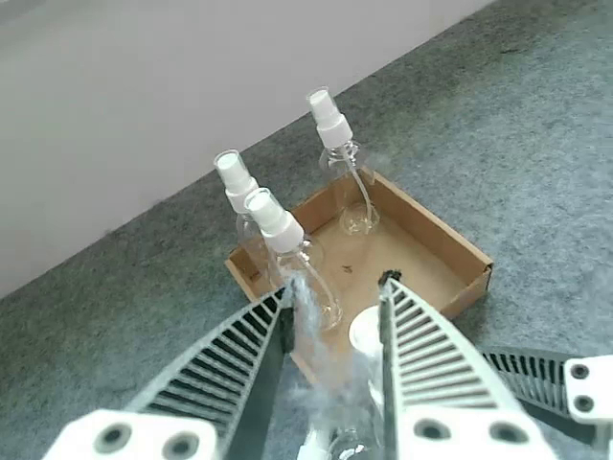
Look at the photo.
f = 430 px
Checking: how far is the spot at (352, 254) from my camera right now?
390 millimeters
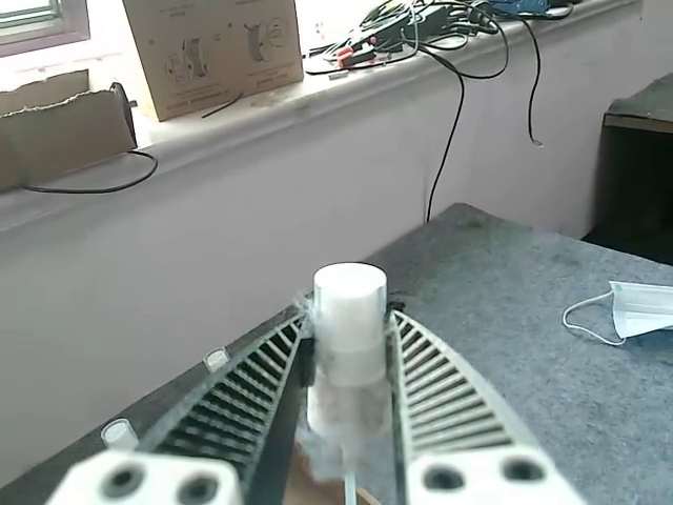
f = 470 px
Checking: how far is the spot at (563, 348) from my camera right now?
503 millimeters
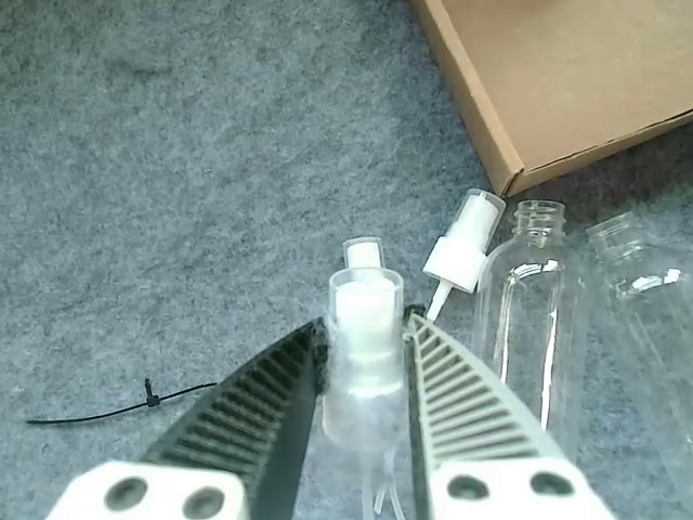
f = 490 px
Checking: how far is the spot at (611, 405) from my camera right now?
203 millimeters
